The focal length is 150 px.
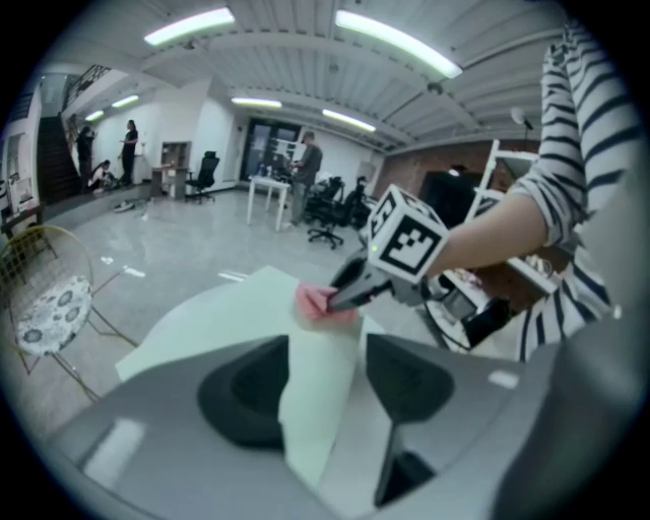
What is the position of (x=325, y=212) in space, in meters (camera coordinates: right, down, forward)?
(-0.008, -0.738, 2.289)

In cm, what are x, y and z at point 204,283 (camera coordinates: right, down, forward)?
(-97.1, 18.5, 103.5)

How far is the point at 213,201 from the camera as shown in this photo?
2800 mm

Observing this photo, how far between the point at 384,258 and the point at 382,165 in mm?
5316

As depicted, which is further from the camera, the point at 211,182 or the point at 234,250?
the point at 211,182

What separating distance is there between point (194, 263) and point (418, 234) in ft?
5.47

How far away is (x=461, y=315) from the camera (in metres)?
1.35

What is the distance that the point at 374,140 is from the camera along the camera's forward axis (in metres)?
3.66

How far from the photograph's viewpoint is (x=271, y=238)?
207.8cm

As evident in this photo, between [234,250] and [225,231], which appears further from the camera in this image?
[225,231]

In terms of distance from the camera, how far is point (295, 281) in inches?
12.48

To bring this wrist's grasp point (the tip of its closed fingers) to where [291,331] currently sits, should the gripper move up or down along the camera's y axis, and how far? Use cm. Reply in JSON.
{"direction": "down", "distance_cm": 5.4}

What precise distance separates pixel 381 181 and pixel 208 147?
15.365 ft

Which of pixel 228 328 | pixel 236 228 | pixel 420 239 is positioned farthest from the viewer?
pixel 236 228

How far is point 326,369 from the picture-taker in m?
0.18

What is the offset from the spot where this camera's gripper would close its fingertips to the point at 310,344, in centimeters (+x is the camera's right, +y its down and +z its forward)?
(-3.1, 7.0, 9.8)

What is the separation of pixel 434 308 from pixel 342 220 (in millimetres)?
1717

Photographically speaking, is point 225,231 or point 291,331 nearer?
point 291,331

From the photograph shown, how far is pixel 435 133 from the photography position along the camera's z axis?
221.4cm

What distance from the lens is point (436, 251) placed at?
0.444 feet

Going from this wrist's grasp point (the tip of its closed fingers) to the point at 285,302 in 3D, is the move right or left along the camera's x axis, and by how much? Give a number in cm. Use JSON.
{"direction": "left", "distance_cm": 8.0}

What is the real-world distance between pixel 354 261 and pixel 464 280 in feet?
4.89

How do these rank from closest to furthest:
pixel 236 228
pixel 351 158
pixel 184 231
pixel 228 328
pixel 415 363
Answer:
pixel 415 363
pixel 228 328
pixel 184 231
pixel 236 228
pixel 351 158

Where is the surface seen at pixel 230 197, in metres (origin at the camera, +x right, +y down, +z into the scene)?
(-2.418, -1.599, 3.343)

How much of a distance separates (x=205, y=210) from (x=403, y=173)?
428.2cm

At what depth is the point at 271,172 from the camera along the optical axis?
2.24 metres

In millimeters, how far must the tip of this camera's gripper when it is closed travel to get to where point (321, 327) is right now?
141
